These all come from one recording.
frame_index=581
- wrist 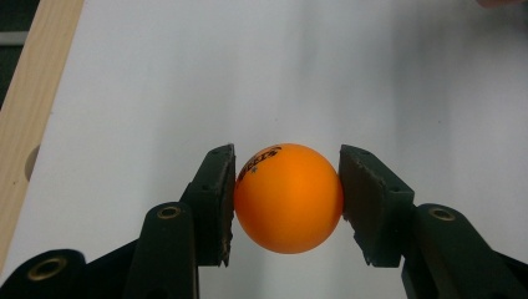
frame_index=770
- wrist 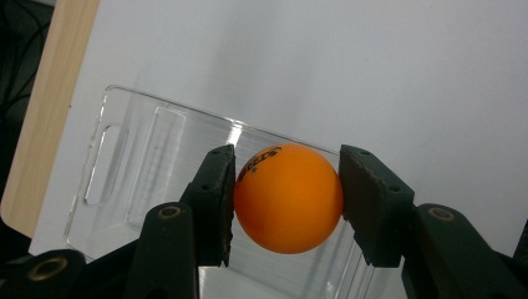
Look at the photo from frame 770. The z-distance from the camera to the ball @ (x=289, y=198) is 8 cm.
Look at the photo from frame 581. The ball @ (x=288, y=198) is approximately 3 cm in width.
